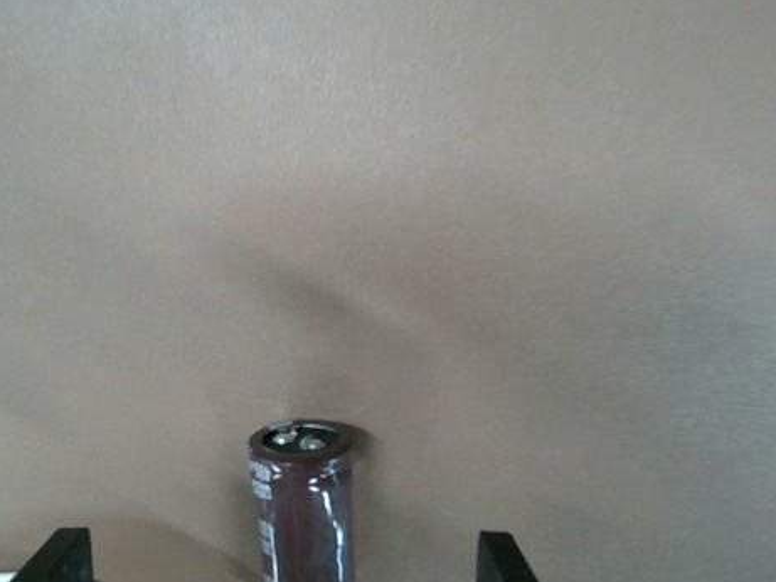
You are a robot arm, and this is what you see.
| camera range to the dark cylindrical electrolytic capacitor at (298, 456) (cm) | 18 |
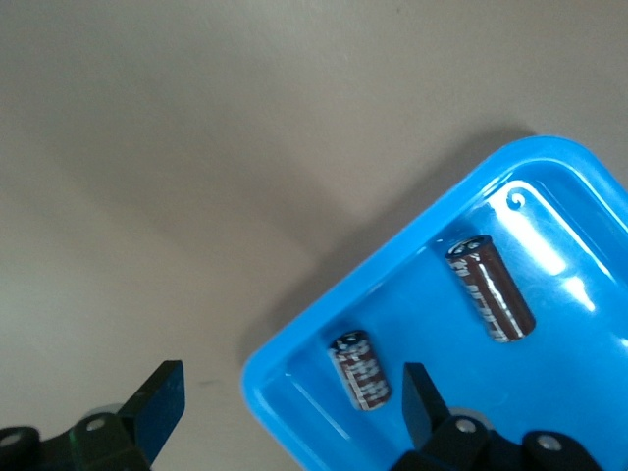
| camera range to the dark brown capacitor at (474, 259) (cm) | 22 |
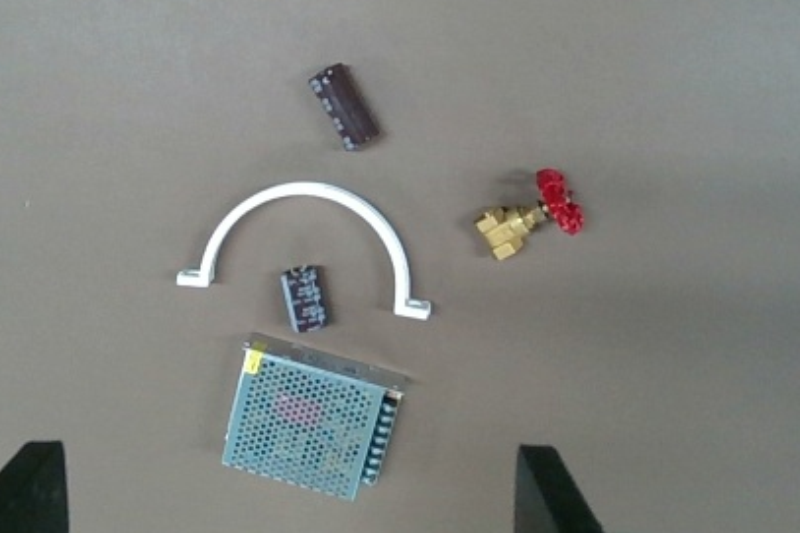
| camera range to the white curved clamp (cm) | 60 |
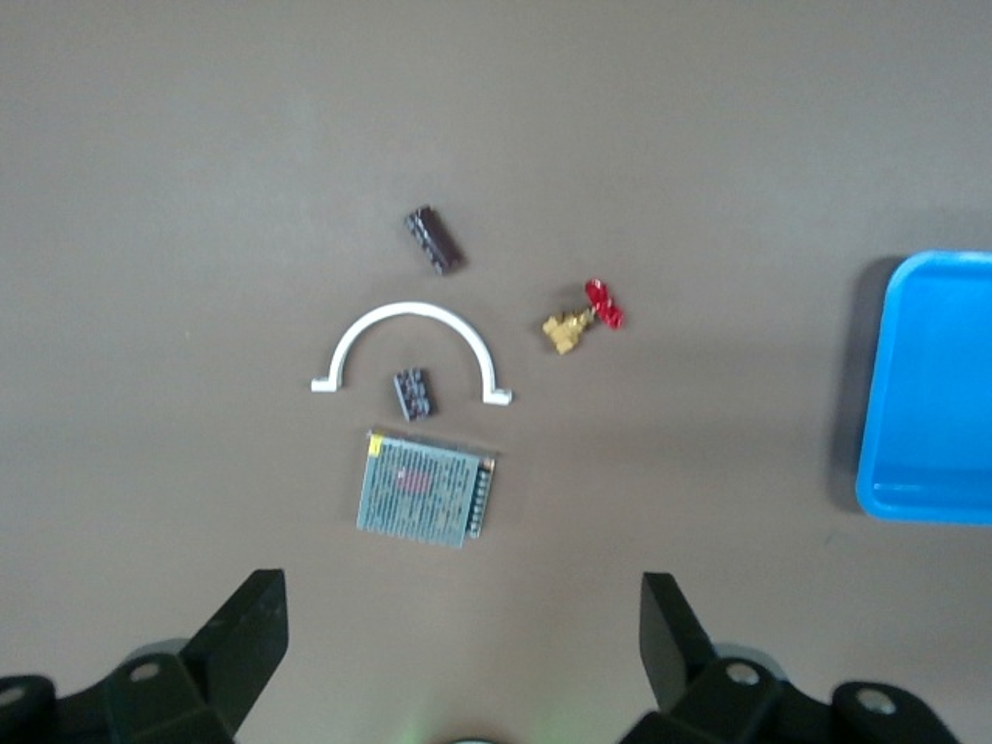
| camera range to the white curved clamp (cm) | 59 |
